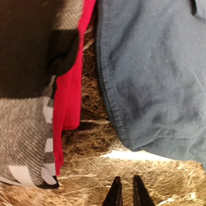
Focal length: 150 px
(1) Give the two-axis move, ignoring depth, that centers the gripper on the red tee at [68, 95]. Roughly is fine.
Solution: Left by 4 cm, then up by 6 cm.
(2) Should the TCP slide left or right to align with the black-and-white checked garment at [16, 129]?
Solution: Left.
(3) How far away does the black-and-white checked garment at [16, 129] sit from the point where this was shot? Roughly is fine.
Solution: 4 cm.
